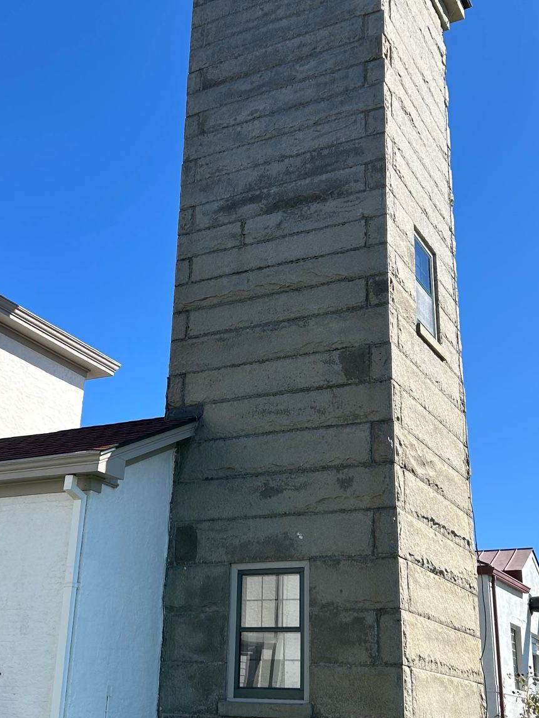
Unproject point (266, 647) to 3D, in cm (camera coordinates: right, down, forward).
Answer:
(-4, 315, 1096)

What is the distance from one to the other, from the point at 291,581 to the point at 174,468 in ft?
6.80

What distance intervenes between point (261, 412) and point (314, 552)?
184cm

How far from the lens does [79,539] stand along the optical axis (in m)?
10.0

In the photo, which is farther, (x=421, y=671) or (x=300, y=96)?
(x=300, y=96)

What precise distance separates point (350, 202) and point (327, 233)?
0.48 metres

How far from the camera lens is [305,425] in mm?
11410

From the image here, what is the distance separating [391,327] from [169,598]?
407 centimetres

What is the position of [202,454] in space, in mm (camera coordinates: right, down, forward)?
(-822, 1156, 12044)

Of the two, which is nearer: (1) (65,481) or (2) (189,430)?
(1) (65,481)

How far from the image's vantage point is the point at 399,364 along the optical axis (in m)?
11.4

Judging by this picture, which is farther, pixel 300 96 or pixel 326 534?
pixel 300 96

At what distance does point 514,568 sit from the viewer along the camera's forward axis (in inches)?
909

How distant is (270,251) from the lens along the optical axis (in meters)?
12.5

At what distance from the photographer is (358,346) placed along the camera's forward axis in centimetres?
1141

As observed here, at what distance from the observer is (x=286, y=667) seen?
1075cm

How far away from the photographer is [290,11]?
45.3ft

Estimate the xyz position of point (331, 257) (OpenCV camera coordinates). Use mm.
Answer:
(756, -1241, 12021)

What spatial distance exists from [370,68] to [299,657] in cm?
733

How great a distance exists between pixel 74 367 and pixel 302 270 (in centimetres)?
802

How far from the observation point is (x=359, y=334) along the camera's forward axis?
1146 cm
